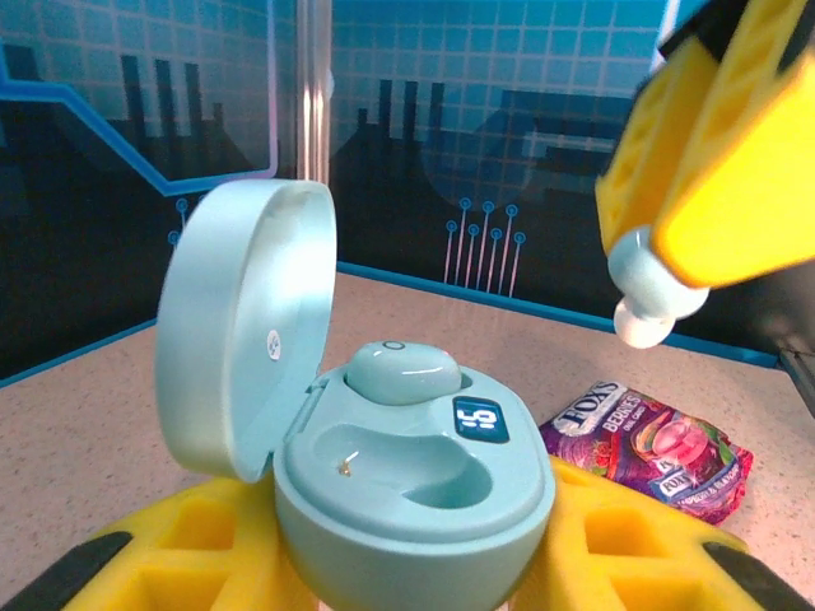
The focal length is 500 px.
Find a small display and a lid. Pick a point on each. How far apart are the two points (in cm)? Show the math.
Small display: pixel (479, 419), depth ≈ 8.0 cm
Lid: pixel (233, 260), depth ≈ 5.1 cm
Gap across the image ≈ 3.8 cm
Depth gap = 8.0 − 5.1 = 2.9 cm
Distance = √(gap across the image² + depth gap²) = √(3.8² + 2.9²) = 4.8 cm
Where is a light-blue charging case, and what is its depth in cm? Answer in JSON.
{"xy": [428, 522], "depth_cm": 5.4}
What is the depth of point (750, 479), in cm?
40.2
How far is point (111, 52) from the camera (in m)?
0.518
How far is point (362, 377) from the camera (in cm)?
8.8
